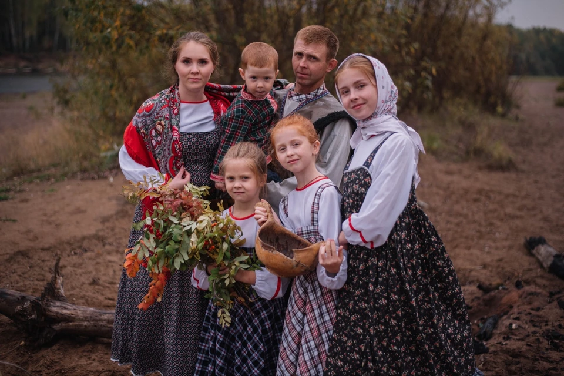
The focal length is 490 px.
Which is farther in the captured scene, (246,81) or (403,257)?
(246,81)

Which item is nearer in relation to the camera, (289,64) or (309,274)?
(309,274)

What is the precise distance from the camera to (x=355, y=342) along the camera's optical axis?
2143 mm

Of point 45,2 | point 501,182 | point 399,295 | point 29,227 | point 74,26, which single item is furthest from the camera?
point 45,2

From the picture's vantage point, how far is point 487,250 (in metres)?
5.54

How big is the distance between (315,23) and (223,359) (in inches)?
223

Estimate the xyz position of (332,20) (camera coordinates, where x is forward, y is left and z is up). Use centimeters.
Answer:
(697, -72, 238)

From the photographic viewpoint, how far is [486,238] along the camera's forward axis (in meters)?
5.96

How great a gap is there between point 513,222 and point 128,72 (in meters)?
6.03

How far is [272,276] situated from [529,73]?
16975 mm

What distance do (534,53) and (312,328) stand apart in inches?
629

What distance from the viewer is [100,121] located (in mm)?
8094

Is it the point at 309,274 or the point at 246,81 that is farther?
the point at 246,81

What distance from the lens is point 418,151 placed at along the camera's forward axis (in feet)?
7.86

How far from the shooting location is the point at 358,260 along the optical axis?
2.19 meters

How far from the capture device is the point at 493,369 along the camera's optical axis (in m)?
3.23

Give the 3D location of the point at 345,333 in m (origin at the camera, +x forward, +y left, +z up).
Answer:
(2.16, -0.28, -0.64)

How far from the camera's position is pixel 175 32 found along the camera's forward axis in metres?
6.04

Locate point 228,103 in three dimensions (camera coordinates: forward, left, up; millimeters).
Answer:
(2887, 317, 497)

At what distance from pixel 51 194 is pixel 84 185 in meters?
0.49

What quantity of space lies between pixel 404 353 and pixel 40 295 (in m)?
3.00

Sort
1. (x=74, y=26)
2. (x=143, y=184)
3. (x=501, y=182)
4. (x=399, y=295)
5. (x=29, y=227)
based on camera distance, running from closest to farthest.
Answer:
(x=399, y=295), (x=143, y=184), (x=29, y=227), (x=74, y=26), (x=501, y=182)

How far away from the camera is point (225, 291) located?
2348mm
